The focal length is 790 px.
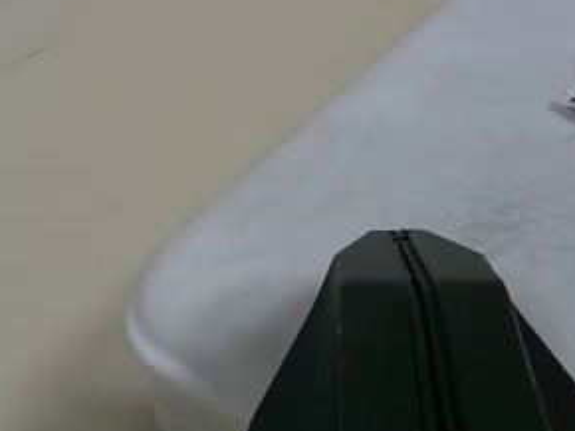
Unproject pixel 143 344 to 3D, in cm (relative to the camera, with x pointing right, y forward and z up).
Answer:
(-1.9, 10.8, -1.8)

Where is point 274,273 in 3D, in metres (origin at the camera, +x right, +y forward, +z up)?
(-0.002, 0.110, -0.008)

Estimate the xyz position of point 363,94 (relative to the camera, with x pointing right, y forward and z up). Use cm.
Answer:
(1.4, 14.3, 2.2)

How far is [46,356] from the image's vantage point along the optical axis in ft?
0.454

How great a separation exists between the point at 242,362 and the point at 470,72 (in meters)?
0.074

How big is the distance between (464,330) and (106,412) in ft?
0.256

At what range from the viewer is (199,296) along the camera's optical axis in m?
0.109

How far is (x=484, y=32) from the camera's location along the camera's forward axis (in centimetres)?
15.4

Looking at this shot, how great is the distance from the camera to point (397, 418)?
0.062 metres

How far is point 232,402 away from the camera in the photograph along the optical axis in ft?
0.324

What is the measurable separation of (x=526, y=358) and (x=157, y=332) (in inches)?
2.19

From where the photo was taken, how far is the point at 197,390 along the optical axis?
10.2cm

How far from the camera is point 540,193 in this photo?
0.118 meters

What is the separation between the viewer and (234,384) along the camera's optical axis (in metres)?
0.099

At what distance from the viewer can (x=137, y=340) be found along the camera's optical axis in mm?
109
